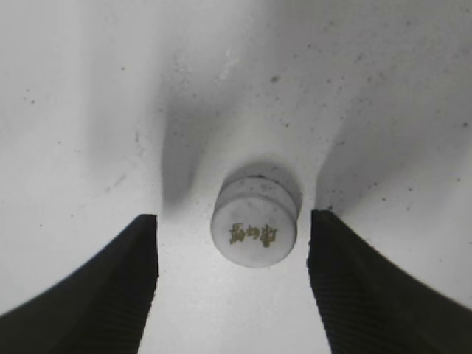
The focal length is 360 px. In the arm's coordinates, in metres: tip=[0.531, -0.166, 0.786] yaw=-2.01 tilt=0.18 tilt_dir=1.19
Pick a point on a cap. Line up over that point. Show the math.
Cap: pixel (254, 223)
Spot straight below the gripper: (234, 239)
Gap right in the picture ≈ 0.007 m
Gap up in the picture ≈ 0.010 m
Picture right, in the arm's axes = (cos(yaw), sin(yaw)) = (cos(-2.01), sin(-2.01)) = (-0.425, -0.905)
Picture up, in the arm's axes = (-sin(yaw), cos(yaw)) = (0.905, -0.425)
Move = gap right × picture right + gap up × picture up = 0.007 × (-0.425, -0.905) + 0.010 × (0.905, -0.425) = (0.006, -0.011) m
Target = tip + move = (0.531, -0.166) + (0.006, -0.011) = (0.537, -0.177) m
Length of the move = √(0.006² + (-0.011)²) = 0.013 m
Lined up to begin with (within 0.02 m)? 0.013 < 0.02, so yes
